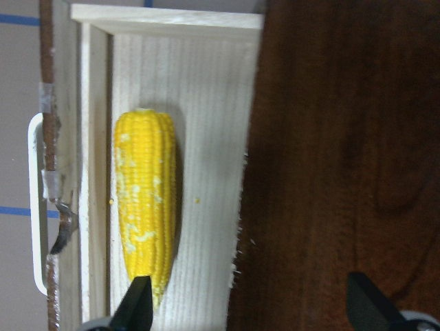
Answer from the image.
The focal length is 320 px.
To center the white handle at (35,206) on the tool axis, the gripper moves 17.6 cm to the left and 1.0 cm up.
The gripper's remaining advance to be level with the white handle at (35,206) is 11.7 cm.
